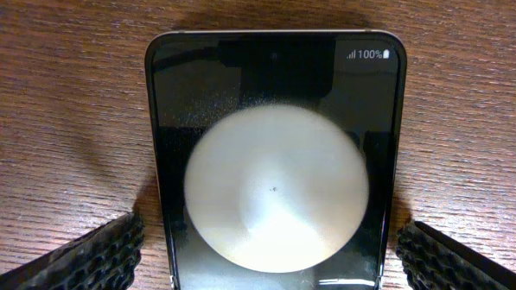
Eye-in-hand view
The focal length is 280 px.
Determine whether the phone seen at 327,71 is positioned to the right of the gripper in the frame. yes
